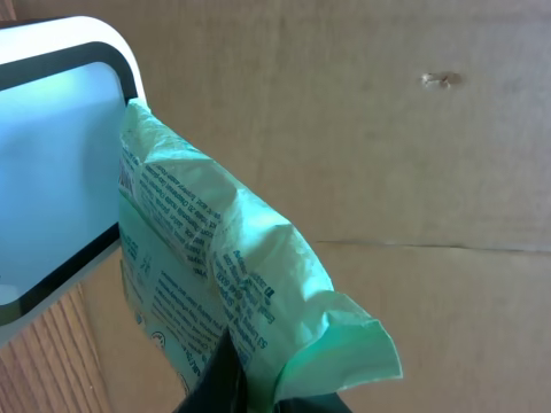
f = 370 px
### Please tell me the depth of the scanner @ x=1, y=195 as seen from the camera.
About 10.1 centimeters

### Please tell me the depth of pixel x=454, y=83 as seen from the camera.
About 19.3 centimeters

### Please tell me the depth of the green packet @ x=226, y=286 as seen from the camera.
About 8.0 centimeters

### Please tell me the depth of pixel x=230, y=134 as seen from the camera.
About 21.5 centimeters

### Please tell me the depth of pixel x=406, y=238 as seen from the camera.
About 22.8 centimeters

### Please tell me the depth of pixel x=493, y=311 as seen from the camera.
About 24.0 centimeters

